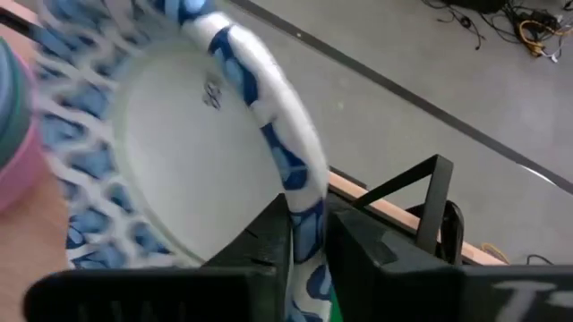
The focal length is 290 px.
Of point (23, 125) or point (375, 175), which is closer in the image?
point (23, 125)

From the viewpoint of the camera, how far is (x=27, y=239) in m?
0.22

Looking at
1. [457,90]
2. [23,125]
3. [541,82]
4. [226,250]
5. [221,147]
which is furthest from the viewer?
[541,82]

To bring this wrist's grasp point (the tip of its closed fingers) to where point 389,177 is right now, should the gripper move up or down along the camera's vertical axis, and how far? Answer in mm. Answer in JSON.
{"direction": "down", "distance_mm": 59}

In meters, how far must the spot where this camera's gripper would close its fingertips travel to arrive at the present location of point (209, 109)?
0.06

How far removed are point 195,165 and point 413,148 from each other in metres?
1.42

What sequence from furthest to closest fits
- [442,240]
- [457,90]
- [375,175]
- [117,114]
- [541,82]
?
[541,82], [457,90], [375,175], [442,240], [117,114]

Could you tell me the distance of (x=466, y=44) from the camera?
1.78 meters

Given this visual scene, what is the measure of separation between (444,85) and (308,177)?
1811mm

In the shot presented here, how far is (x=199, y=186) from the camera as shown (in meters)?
0.15

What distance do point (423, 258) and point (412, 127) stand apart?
1517mm

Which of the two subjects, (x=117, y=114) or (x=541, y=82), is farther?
(x=541, y=82)

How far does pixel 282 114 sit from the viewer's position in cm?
8.0

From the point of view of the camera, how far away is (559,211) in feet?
4.73

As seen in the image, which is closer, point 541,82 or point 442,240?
point 442,240

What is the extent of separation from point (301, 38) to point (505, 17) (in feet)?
5.09

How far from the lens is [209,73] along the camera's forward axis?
0.388 ft

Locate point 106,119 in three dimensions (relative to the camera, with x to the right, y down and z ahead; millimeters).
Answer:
(-96, -22, 153)

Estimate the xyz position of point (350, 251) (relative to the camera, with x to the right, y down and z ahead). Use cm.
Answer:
(1.6, 2.3, 7.3)

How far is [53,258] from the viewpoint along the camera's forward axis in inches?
8.53

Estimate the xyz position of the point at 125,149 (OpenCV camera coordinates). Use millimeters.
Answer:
(-88, -6, 160)

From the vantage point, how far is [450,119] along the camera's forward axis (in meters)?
1.52

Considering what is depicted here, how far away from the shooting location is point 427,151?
1.41 m

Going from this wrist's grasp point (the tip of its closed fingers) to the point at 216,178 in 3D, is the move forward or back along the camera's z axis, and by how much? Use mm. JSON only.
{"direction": "forward", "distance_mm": 29}

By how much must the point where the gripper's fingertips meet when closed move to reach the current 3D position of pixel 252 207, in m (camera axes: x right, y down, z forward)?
(-0.025, 0.003, 0.022)

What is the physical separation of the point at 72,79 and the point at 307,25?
1.59 metres

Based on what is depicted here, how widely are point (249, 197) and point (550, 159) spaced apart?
205.2 cm
